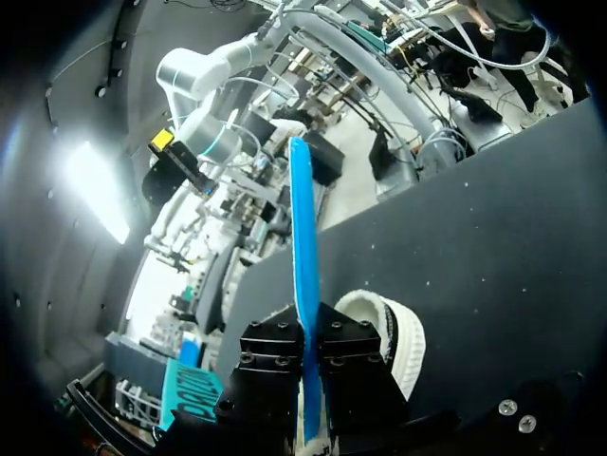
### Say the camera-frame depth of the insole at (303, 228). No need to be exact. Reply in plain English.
About 0.1 meters.

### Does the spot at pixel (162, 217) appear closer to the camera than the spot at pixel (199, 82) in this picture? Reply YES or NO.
NO.

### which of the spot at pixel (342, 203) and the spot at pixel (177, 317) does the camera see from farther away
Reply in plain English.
The spot at pixel (177, 317) is the farther one.

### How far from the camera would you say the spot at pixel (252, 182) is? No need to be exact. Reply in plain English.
Approximately 2.1 meters.

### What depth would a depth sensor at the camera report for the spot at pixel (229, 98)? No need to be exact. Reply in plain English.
That's 3.8 meters.

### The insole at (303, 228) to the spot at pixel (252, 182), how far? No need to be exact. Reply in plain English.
2.1 meters or so.

